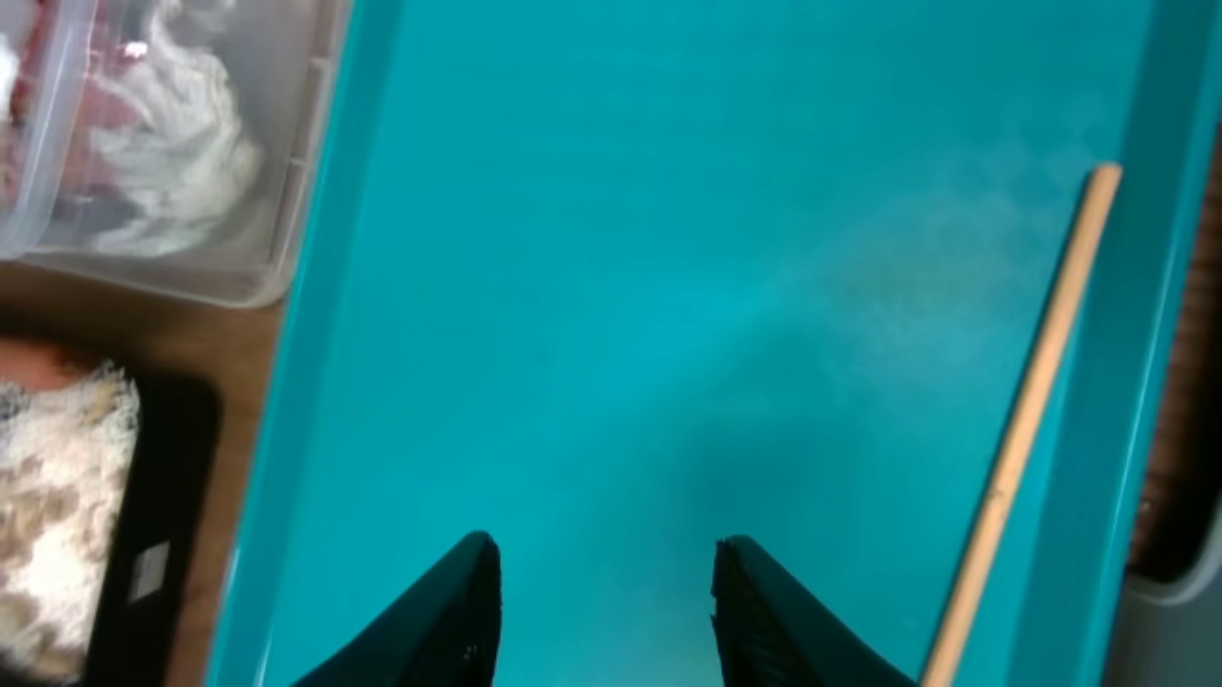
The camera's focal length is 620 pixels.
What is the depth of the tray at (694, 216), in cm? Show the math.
Actual size ≈ 30.6 cm
Opposite edges: (283, 343), (1167, 343)
Size in pixels = 1167 − 283 = 884 px
Depth = focal length × actual size ÷ size in pixels = 620 × 30.6 ÷ 884 = 21.5 cm
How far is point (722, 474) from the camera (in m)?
0.21
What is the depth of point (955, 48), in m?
0.20
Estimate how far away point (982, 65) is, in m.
0.20
